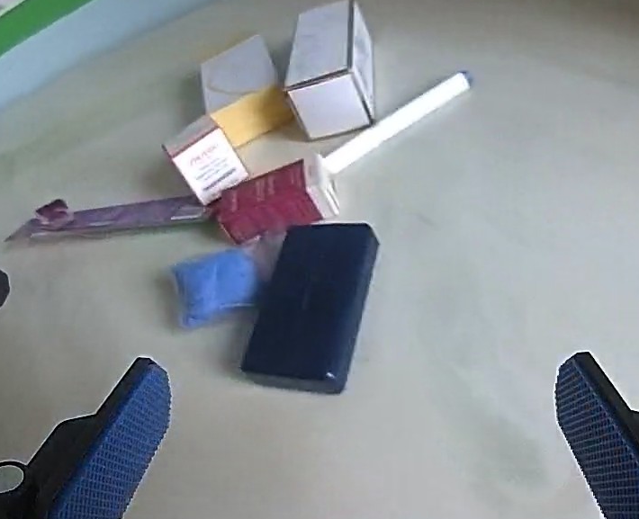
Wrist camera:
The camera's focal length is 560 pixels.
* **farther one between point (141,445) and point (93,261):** point (93,261)
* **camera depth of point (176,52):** 574 mm
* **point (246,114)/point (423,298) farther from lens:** point (246,114)
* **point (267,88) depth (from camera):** 384 mm
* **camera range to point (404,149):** 341 mm
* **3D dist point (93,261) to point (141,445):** 332 mm
